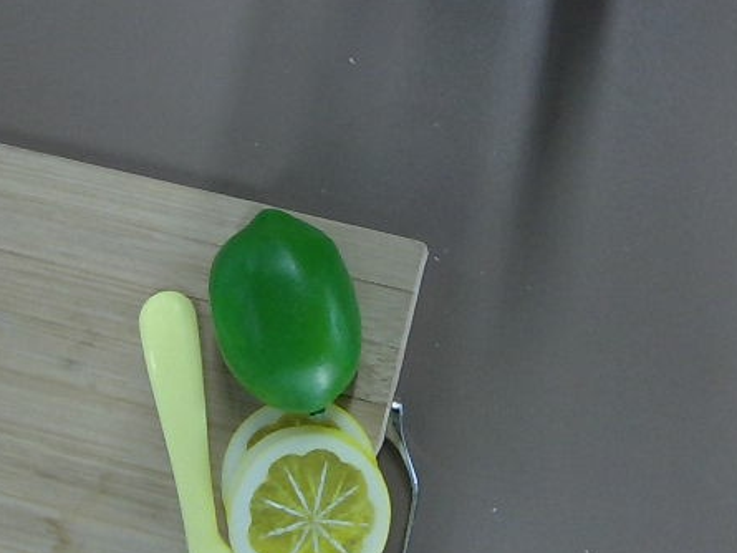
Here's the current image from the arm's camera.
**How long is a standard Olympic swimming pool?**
A standard Olympic swimming pool is 50 metres long.

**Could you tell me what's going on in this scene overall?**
A light wooden board sits on a dull grey surface, with a glossy green lime-like fruit near its corner. Below the fruit are two overlapping lemon slices that look like toys, and beside them is a pale yellow handle. A bit of shiny bent metal pokes out by the edge of the board.

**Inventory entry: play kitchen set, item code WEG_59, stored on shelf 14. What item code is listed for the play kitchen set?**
The item code is WEG_59.

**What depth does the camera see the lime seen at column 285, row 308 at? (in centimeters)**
25.9 centimetres.

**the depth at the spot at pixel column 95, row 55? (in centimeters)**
33.2 centimetres from the camera.

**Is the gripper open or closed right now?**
I can't tell, because no part of the gripper is visible in the photo.

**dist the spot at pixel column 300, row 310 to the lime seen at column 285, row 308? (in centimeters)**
Looks like 0.5 centimetres.

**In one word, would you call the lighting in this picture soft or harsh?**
Soft

